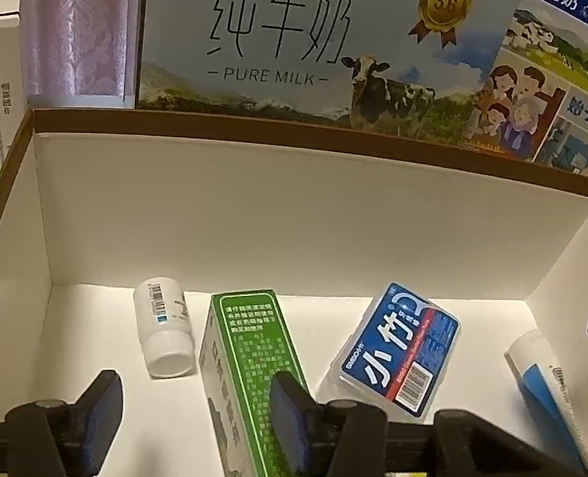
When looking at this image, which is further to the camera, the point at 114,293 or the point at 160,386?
the point at 114,293

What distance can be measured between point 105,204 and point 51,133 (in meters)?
0.047

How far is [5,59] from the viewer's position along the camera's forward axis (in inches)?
9.53

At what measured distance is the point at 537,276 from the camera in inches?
13.37

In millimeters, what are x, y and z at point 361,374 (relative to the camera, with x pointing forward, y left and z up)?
(240, -34, -65)

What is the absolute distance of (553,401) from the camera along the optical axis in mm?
266

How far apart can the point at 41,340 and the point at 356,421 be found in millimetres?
197

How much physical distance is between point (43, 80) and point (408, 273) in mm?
1218

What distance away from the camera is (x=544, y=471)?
7.1 cm

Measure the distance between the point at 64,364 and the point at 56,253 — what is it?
6.0cm

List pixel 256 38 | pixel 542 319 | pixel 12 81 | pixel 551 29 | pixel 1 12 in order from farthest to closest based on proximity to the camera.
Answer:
pixel 551 29 → pixel 542 319 → pixel 256 38 → pixel 12 81 → pixel 1 12

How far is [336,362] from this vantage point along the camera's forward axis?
0.246m

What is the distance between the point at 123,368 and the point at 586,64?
44.5 centimetres

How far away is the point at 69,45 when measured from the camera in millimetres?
1142

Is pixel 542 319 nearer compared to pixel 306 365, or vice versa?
pixel 306 365

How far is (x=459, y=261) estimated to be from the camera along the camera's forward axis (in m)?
0.310

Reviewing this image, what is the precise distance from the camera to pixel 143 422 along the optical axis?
225 millimetres

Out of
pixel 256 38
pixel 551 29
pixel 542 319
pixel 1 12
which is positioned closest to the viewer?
pixel 1 12

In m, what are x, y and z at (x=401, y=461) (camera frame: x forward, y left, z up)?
(0.095, -0.024, -0.045)

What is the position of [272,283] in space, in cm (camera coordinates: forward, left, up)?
(29.2, 1.2, -2.6)

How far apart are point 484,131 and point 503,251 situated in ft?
0.635

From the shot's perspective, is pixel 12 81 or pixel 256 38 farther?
pixel 256 38

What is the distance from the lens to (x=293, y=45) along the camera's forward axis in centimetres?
30.7
